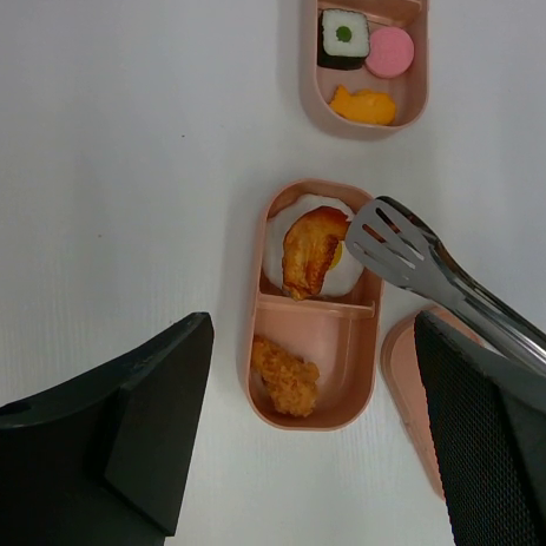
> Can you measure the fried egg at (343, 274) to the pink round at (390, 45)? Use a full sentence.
The distance of the fried egg at (343, 274) from the pink round at (390, 45) is about 19.9 cm.
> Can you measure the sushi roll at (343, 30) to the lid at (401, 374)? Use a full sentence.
The distance of the sushi roll at (343, 30) from the lid at (401, 374) is about 29.5 cm.
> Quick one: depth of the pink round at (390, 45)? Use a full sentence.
From where the picture was taken, the pink round at (390, 45) is about 39.1 cm away.
